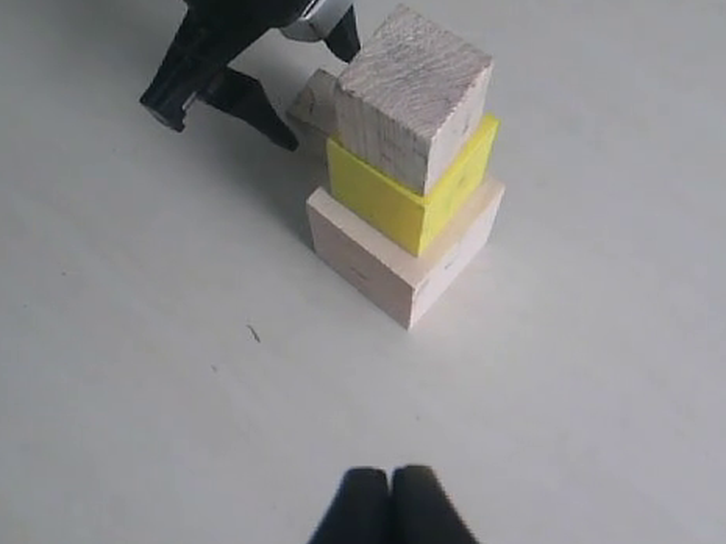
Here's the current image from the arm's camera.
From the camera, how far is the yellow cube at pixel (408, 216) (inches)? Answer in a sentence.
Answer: The yellow cube at pixel (408, 216) appears at a camera distance of 14.9 inches.
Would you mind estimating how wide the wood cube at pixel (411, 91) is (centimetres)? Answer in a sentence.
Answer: The real-world width of the wood cube at pixel (411, 91) is close to 6.5 centimetres.
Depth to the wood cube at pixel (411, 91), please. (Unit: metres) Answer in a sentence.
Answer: From the viewpoint of this photo, the wood cube at pixel (411, 91) is 0.321 metres away.
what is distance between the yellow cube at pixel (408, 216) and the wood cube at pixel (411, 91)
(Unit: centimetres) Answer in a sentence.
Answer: The direct distance between the yellow cube at pixel (408, 216) and the wood cube at pixel (411, 91) works out to 7.3 centimetres.
